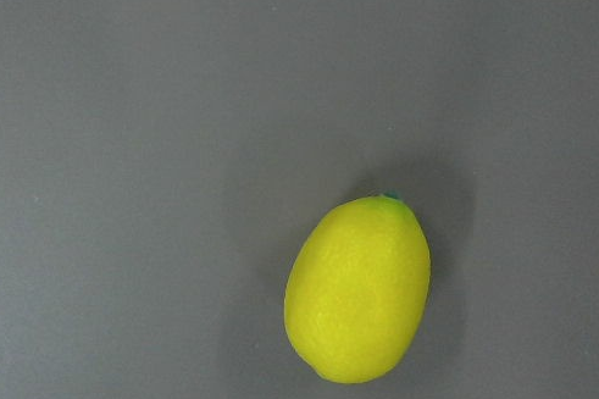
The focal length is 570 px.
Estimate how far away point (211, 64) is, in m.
0.30
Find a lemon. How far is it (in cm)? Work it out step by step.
Location: (356, 289)
Edge pixels: (334, 381), (380, 197)
Size in the image = sqrt((380 - 334)**2 + (381 - 197)**2) = 190 px
Physical size ~ 8.6 cm
Distance from the camera = focal length * physical size / size in the image = 570 * 8.6 / 190 = 25.8 cm
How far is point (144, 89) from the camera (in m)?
0.30
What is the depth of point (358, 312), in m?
0.25
